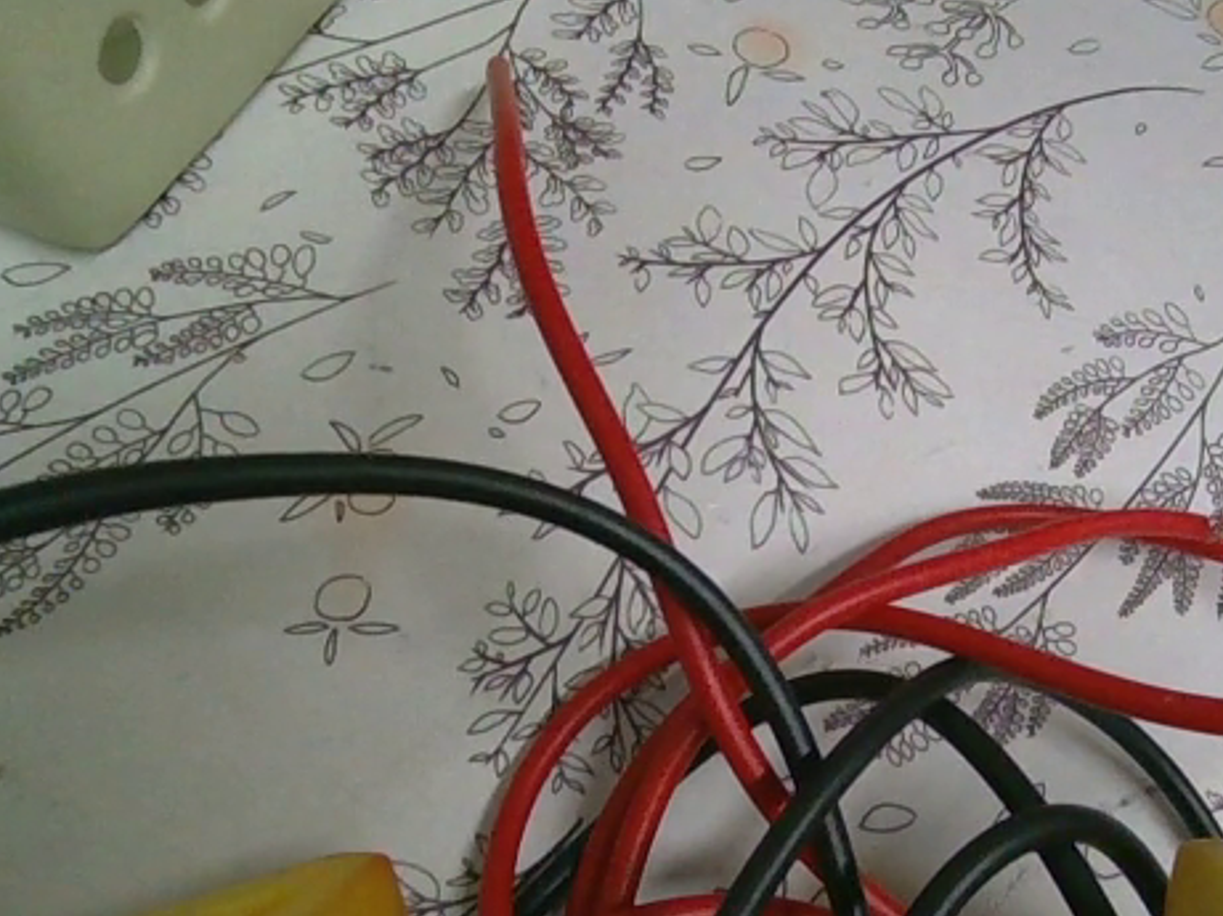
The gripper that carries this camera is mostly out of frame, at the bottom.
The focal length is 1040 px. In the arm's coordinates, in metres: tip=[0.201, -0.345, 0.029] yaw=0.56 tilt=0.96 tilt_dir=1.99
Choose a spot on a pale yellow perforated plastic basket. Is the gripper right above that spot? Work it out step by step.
Pale yellow perforated plastic basket: pixel (72, 65)
Spot straight below the gripper: (782, 903)
Error right in the picture ≈ -0.076 m
Error up in the picture ≈ 0.078 m
Picture right, in the arm's axes = (cos(yaw), sin(yaw)) = (cos(0.56), sin(0.56)) = (0.847, 0.531)
Picture up, in the arm's axes = (-sin(yaw), cos(yaw)) = (-0.531, 0.847)
Move = error right × picture right + error up × picture up = -0.076 × (0.847, 0.531) + 0.078 × (-0.531, 0.847) = (-0.106, 0.026) m
Target = tip + move = (0.201, -0.345) + (-0.106, 0.026) = (0.095, -0.319) m
Length of the move = √((-0.106)² + 0.026²) = 0.109 m
Lined up (within 0.02 m)? 0.109 ≥ 0.02, so no
